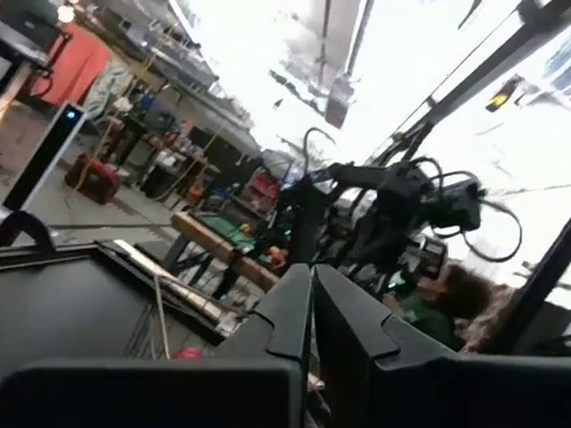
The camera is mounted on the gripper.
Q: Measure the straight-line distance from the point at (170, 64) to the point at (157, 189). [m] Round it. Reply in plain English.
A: The segment joining the point at (170, 64) and the point at (157, 189) has a length of 1.8 m.
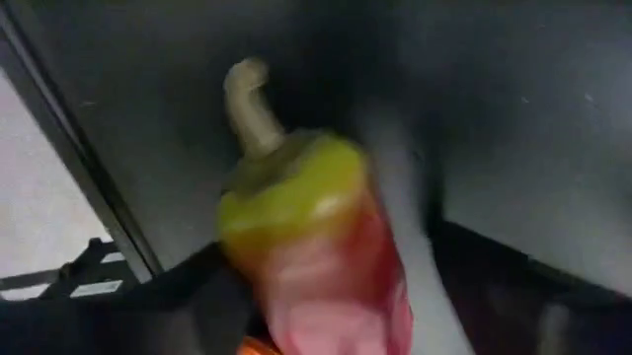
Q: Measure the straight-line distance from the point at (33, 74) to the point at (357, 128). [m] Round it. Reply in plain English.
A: The segment joining the point at (33, 74) and the point at (357, 128) has a length of 0.1 m.
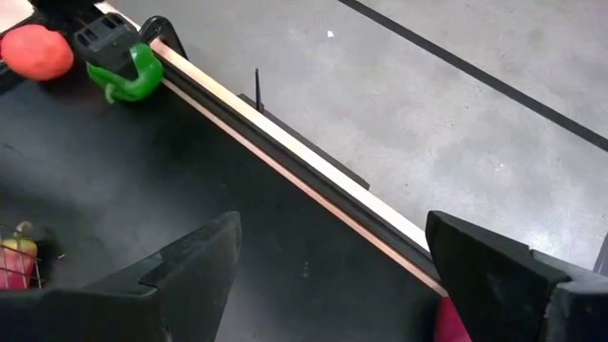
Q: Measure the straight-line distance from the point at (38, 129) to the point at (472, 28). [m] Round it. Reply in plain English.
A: The segment joining the point at (38, 129) and the point at (472, 28) has a length of 2.1 m.
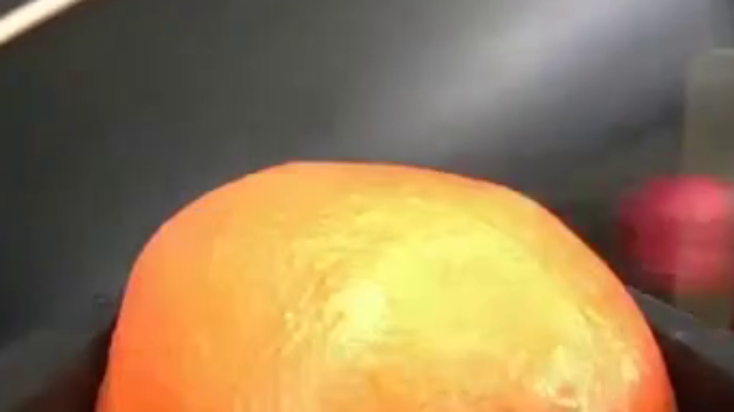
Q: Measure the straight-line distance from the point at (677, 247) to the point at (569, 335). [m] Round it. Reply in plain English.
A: The segment joining the point at (677, 247) and the point at (569, 335) has a length of 0.4 m.
